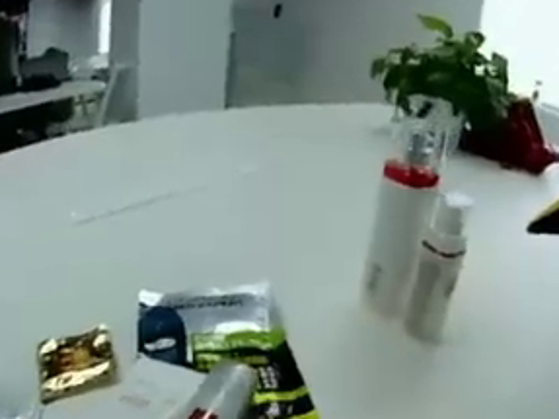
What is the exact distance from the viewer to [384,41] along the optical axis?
2.749 meters

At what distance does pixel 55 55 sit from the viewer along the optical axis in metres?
3.153

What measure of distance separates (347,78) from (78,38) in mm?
3736

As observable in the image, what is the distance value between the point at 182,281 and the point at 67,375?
0.482 ft

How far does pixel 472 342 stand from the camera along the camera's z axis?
0.315m

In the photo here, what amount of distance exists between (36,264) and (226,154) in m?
0.448

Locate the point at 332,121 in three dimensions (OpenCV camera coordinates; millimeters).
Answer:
(147, -260, 1187)

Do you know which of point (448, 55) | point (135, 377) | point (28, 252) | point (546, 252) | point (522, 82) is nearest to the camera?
point (135, 377)

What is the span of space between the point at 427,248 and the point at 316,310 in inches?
4.47

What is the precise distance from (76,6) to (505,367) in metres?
5.864

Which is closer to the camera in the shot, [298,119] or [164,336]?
[164,336]

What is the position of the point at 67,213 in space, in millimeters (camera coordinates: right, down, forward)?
(-298, -9, 529)

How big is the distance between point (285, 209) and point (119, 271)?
0.782 ft

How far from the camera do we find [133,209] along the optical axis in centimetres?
53.9

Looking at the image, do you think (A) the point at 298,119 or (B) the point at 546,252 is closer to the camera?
(B) the point at 546,252

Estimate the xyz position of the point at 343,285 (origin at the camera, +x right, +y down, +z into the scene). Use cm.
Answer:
(6.2, 7.3, 38.9)

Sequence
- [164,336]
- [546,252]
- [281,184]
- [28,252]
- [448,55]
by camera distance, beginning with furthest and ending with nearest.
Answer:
1. [448,55]
2. [281,184]
3. [546,252]
4. [28,252]
5. [164,336]

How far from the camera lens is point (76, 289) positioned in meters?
0.364

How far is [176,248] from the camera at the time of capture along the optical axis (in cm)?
44.3

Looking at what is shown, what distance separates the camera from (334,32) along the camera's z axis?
3040 mm

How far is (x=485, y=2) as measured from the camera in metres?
2.154

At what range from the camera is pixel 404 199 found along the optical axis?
0.305m

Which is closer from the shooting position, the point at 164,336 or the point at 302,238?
the point at 164,336
